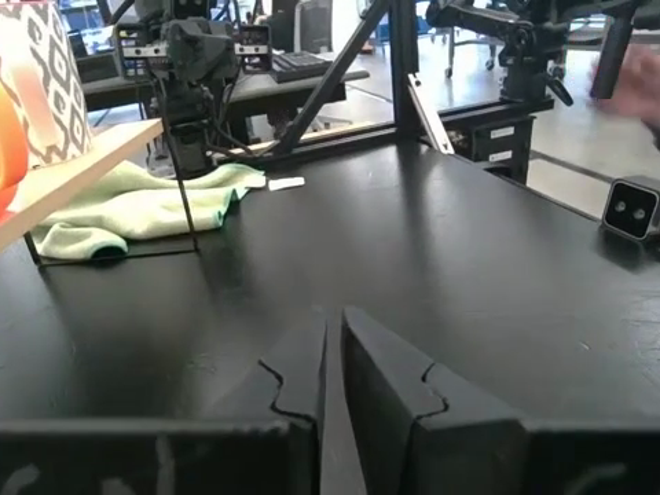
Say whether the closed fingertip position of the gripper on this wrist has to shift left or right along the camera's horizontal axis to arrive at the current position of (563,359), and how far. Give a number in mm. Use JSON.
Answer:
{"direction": "right", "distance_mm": 146}

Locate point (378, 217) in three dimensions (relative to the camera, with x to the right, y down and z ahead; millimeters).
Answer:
(54, -33, 514)

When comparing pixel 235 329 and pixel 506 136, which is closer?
pixel 235 329

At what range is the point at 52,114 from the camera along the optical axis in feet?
1.00

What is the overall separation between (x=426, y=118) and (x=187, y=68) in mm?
397

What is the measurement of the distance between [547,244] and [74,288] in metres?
0.47

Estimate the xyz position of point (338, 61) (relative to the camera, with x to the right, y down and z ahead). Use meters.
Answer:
(0.013, -0.294, 0.707)

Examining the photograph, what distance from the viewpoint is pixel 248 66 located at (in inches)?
21.72

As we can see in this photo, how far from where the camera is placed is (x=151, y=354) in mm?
345

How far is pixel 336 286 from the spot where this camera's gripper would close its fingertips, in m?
0.29

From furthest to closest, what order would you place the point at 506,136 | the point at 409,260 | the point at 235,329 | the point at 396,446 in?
the point at 506,136
the point at 409,260
the point at 235,329
the point at 396,446

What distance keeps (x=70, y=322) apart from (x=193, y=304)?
0.386 feet

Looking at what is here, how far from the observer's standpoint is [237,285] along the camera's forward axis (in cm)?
42.2

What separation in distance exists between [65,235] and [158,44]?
0.25 meters

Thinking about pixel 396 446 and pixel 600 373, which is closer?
pixel 396 446

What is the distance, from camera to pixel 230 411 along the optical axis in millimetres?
58

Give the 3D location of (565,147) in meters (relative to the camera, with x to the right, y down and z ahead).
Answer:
(1.687, -0.716, 3.345)

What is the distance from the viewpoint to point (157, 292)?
0.43 m

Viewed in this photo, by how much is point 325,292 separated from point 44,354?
0.810 feet

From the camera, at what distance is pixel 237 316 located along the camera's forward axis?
0.38 m

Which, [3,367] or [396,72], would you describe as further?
[396,72]

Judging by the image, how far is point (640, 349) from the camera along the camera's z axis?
0.962 feet

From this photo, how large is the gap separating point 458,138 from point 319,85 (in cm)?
27.9

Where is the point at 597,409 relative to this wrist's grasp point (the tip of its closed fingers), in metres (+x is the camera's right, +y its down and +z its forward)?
(0.146, 0.069, 0.146)

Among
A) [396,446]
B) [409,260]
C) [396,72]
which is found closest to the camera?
[396,446]

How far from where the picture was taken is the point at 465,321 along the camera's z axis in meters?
0.34

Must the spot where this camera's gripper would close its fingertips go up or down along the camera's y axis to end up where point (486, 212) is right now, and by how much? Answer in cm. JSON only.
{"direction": "up", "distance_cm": 5.8}
